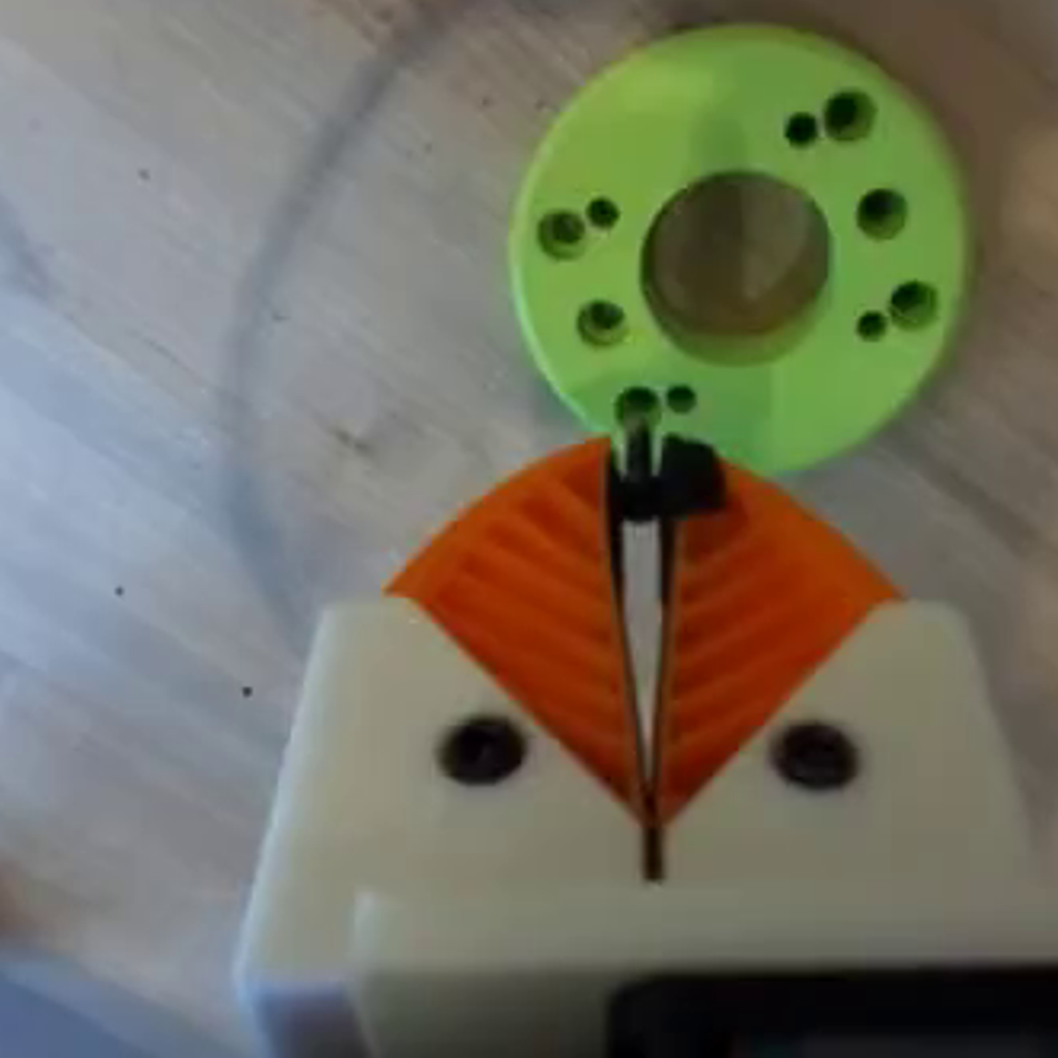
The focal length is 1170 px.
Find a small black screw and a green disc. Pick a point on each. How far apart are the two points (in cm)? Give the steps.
Small black screw: pixel (487, 739), depth ~ 14.2 cm
Green disc: pixel (749, 110), depth ~ 21.9 cm
Offset in the image plane ~ 10.8 cm
Depth offset = 21.9 - 14.2 = 7.7 cm
Distance = sqrt(offset in the image plane**2 + depth offset**2) = sqrt(10.8**2 + 7.7**2) = 13.3 cm
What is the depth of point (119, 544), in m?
0.275
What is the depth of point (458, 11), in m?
0.234
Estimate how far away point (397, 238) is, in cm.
24.9
